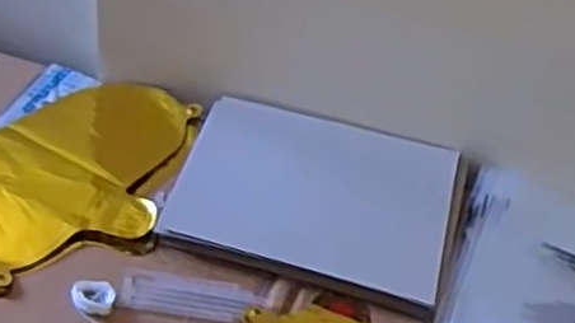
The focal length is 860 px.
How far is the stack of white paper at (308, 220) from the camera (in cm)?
63.3
